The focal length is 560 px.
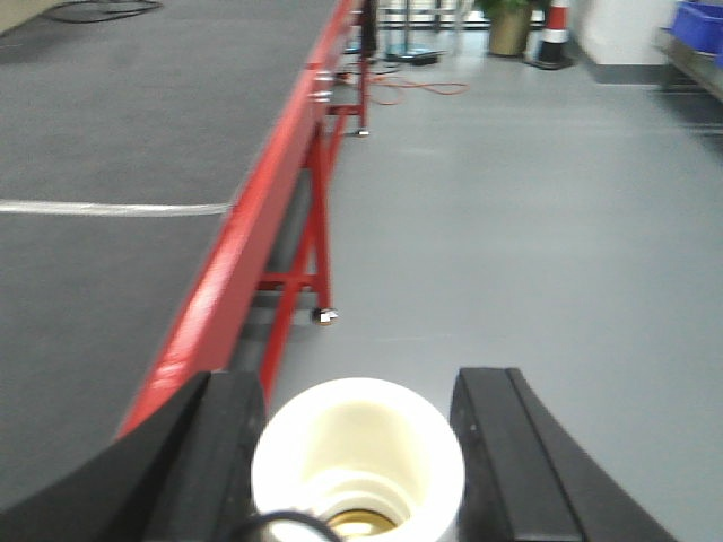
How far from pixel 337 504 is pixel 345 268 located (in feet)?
5.698

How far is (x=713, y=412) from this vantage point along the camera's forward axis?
139.4cm

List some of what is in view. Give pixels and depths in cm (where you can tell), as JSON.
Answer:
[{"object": "white cylindrical valve", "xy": [358, 452], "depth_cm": 17.5}, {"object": "blue box", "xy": [700, 22]}]

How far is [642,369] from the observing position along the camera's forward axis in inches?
59.51

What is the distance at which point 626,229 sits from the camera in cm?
202.8

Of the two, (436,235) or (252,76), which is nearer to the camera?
(252,76)

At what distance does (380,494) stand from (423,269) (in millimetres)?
1735

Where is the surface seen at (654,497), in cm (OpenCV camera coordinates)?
(67.0, 54.9, 122.5)

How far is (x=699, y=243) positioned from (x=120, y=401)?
2029 mm

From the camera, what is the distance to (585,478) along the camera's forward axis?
8.4 centimetres

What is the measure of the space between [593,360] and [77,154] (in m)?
1.359

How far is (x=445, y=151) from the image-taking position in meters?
2.579

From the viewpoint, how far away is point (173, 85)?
1.191 metres

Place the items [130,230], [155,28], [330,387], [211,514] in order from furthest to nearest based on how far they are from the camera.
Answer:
[155,28] > [130,230] > [330,387] > [211,514]

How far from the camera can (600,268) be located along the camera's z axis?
6.098 feet

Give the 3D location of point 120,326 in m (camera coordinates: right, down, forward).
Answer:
(-0.242, 0.086, 0.597)

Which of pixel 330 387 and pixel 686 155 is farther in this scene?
pixel 686 155

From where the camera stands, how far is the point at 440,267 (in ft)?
6.220
